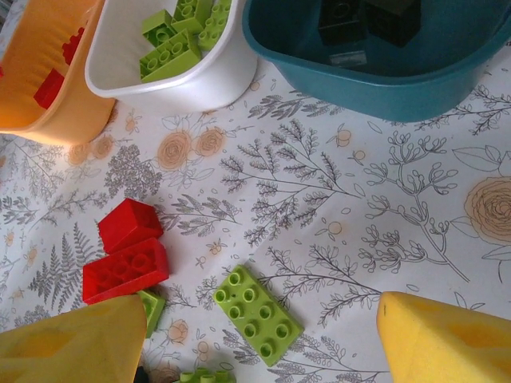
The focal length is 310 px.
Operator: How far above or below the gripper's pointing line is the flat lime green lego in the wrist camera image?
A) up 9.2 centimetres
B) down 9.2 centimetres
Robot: B
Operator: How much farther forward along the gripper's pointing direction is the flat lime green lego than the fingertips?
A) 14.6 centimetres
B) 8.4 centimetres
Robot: B
